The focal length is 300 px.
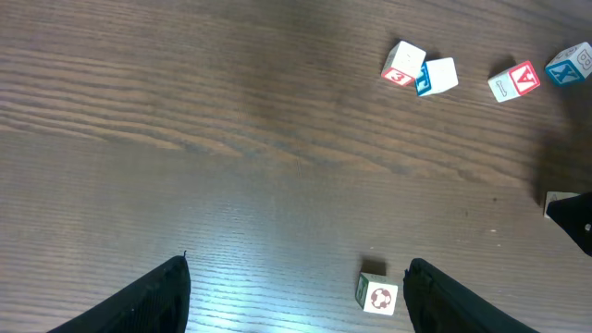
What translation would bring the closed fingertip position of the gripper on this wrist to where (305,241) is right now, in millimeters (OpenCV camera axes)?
(9, 45, 220)

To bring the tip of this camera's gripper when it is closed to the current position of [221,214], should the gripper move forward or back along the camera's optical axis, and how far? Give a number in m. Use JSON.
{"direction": "forward", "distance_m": 0.211}

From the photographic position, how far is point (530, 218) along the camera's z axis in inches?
13.59

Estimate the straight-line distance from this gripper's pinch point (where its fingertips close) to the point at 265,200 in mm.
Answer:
219

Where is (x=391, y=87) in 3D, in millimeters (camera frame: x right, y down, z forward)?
(103, -88, 332)

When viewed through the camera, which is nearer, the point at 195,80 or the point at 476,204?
the point at 195,80

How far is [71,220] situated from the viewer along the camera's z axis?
29.0 cm

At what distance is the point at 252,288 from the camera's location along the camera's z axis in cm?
30.7

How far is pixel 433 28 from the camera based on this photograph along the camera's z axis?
340 millimetres

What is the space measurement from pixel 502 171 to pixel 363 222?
0.574ft

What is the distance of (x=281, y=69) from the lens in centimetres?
31.8

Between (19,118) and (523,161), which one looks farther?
(523,161)

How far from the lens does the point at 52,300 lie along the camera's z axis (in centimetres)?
28.6

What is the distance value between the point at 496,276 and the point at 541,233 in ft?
0.246

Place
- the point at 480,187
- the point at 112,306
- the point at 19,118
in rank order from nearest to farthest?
the point at 112,306, the point at 19,118, the point at 480,187

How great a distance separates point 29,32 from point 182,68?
0.149m

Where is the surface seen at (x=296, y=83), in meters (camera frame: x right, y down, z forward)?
(-0.002, -0.089, 0.320)

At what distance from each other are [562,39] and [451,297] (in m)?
0.443

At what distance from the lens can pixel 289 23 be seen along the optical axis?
32.1 centimetres

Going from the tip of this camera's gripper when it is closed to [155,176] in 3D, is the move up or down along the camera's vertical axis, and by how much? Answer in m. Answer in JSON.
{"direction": "up", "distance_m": 0.025}

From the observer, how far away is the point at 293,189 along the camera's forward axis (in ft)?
1.035

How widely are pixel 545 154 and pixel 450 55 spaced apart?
0.533 ft

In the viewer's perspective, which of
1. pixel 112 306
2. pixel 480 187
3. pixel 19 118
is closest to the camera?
pixel 112 306

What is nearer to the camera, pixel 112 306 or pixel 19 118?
pixel 112 306

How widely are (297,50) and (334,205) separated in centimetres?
17.1

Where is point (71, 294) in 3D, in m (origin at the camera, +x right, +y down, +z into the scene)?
(-0.220, 0.124, 0.288)

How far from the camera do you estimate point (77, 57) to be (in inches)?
11.65
